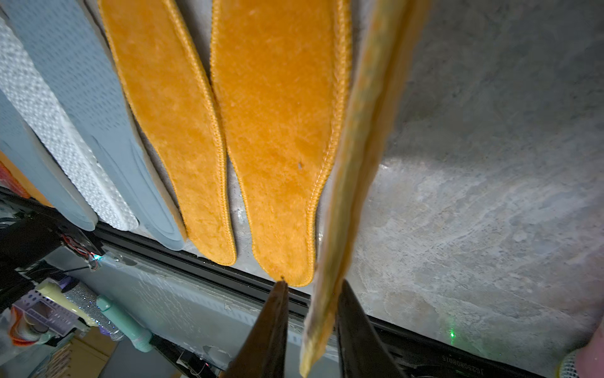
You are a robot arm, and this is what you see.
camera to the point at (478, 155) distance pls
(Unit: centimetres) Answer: 10.2
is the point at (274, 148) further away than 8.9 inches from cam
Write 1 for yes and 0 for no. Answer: 0
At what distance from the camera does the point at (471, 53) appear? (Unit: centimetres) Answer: 8.4
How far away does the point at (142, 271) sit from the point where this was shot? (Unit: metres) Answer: 0.343
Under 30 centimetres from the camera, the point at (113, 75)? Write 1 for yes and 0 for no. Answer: 1
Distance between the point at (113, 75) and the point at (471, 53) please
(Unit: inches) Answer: 8.1
